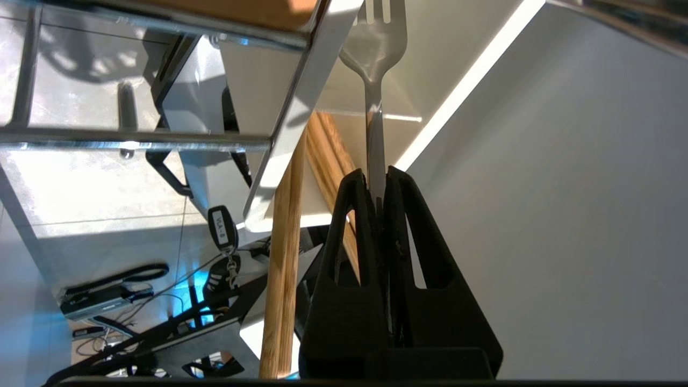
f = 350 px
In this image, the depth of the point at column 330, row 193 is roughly 20.4 cm.
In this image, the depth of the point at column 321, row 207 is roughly 20.3 cm.
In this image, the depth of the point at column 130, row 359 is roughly 37.4 cm.
